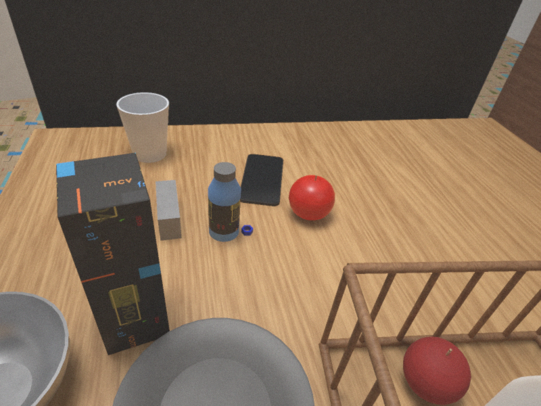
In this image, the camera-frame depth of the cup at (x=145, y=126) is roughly 64.8 centimeters.
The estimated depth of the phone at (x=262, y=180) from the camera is 68.2 centimeters.
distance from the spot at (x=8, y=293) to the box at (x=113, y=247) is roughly 16.6 centimeters
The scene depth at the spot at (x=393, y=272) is 35.8 centimeters.
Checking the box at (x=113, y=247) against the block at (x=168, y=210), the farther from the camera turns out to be the block.
